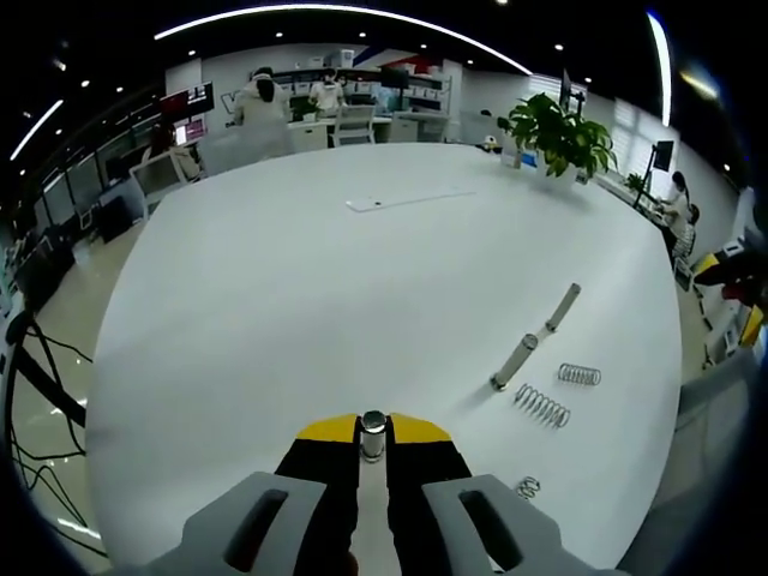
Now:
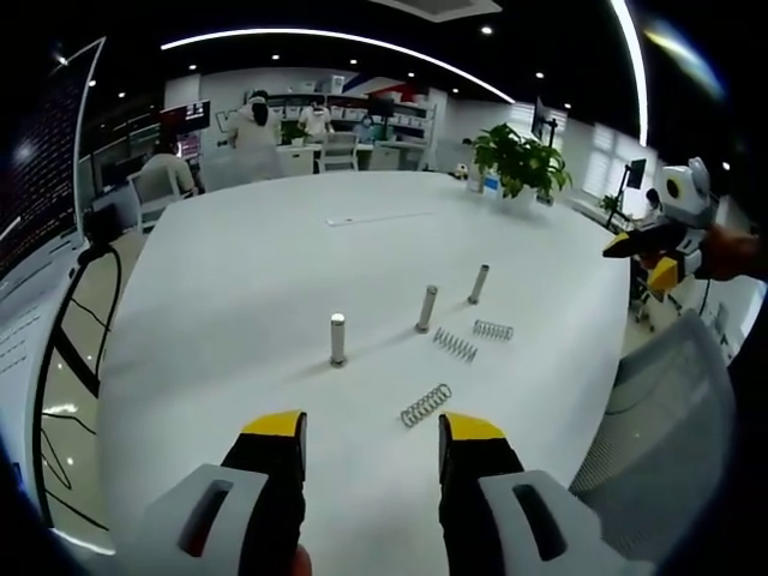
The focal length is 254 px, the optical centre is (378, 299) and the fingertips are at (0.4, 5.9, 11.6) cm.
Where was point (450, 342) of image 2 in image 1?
[535, 403]
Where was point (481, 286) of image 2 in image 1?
[567, 310]
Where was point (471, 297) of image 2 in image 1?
[549, 322]
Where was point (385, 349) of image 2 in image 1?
[461, 418]
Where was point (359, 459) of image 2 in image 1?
out of view
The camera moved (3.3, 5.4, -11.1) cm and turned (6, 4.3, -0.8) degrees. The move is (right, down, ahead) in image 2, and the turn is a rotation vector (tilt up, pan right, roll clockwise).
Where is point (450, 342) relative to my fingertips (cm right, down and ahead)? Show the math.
Match in image 1: (535, 403)
Lens distortion: too large to triangulate
Depth by eye ≈ 28.0 cm
Right of the camera ≈ 8.3 cm
Down from the camera ≈ 5.0 cm
Offset = (right, down, depth) - fingertips = (8.3, 5.0, 28.0) - (0.4, 5.9, 11.6) = (7.9, -0.9, 16.4) cm
Between the fingers? no
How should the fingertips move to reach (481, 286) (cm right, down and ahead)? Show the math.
Match in image 1: (567, 310)
Lens distortion: too large to triangulate
Depth by eye ≈ 32.8 cm
Right of the camera ≈ 14.2 cm
Down from the camera ≈ -1.8 cm
Offset = (right, down, depth) - fingertips = (14.2, -1.8, 32.8) - (0.4, 5.9, 11.6) = (13.8, -7.7, 21.2) cm
Between the fingers? no
